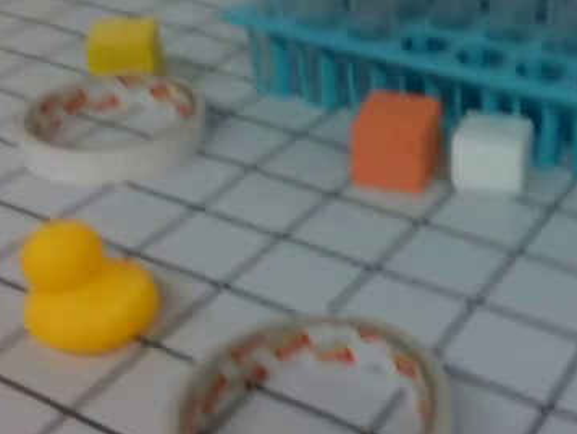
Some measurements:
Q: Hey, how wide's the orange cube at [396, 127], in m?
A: 0.043
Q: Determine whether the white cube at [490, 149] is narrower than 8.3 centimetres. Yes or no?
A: yes
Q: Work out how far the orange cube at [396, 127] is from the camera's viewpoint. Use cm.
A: 43.9
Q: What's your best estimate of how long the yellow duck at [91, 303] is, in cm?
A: 5.2
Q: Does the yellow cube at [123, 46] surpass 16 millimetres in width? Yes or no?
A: yes
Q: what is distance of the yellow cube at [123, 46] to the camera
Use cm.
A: 52.3
